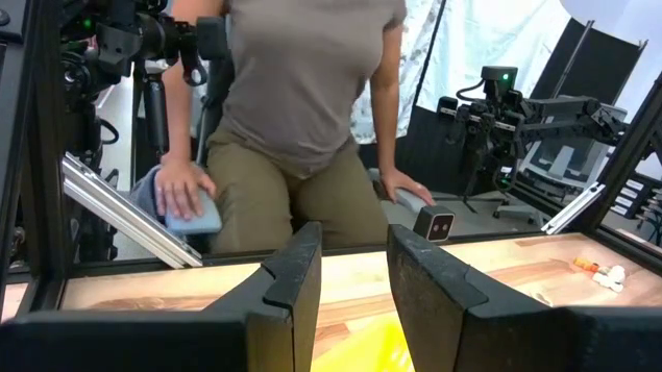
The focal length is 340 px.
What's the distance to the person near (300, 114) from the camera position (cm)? 61.1 cm
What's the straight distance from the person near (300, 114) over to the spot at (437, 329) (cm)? 56.9 cm
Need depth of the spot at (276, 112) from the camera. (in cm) 60.4 cm
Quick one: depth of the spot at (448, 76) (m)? 2.319 m
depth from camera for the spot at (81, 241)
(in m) 0.282 m
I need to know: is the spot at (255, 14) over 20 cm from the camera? yes
